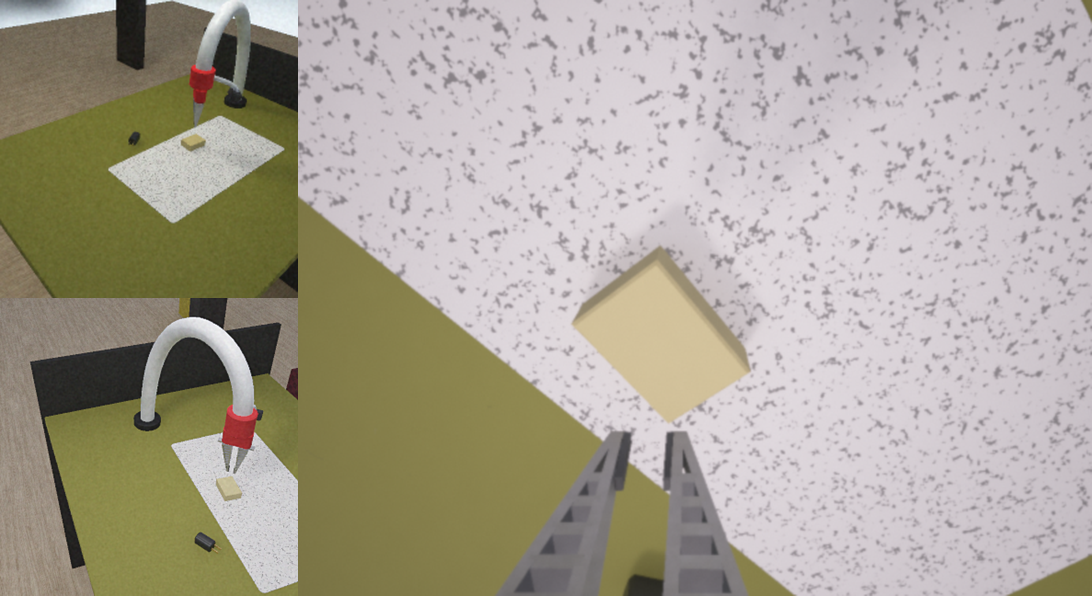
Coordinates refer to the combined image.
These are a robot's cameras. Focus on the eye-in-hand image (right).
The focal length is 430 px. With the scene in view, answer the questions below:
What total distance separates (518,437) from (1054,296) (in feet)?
0.922

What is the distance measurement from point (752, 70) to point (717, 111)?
0.066 ft

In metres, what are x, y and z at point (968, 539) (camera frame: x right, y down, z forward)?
(0.168, 0.148, 0.269)

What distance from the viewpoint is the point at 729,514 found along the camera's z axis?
25.9 cm

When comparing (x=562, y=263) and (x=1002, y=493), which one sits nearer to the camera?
(x=562, y=263)

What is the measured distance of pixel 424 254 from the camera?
0.633 feet

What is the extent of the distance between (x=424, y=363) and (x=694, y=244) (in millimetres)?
152

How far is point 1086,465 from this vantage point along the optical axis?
0.246 m

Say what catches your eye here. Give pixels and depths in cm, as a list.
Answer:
- block [663,336]: 18.4 cm

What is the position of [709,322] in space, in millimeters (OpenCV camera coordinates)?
(6, 10, 183)

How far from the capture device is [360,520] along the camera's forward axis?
0.859ft

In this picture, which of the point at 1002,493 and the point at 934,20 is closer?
the point at 934,20

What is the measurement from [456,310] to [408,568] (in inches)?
7.77

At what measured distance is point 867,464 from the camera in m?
0.245

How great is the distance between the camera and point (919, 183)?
0.600ft

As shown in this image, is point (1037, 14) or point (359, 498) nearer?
point (1037, 14)

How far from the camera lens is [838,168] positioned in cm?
18.0

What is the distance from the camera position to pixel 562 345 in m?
0.212
